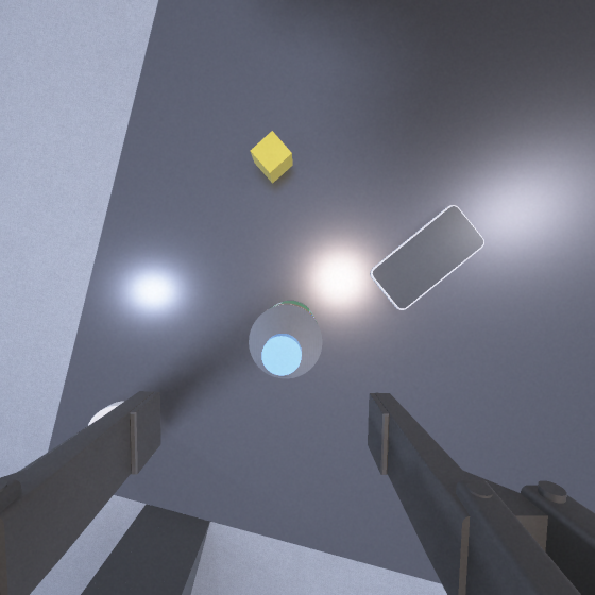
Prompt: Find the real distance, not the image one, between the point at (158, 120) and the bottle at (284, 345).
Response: 37.5 cm

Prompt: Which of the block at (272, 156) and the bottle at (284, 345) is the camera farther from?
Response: The farther one is the block.

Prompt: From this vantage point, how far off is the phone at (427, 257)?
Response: Maybe 39.9 cm.

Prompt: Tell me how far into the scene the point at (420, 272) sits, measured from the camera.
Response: Close to 40.0 cm.

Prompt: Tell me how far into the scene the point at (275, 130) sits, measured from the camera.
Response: 40.5 cm from the camera.

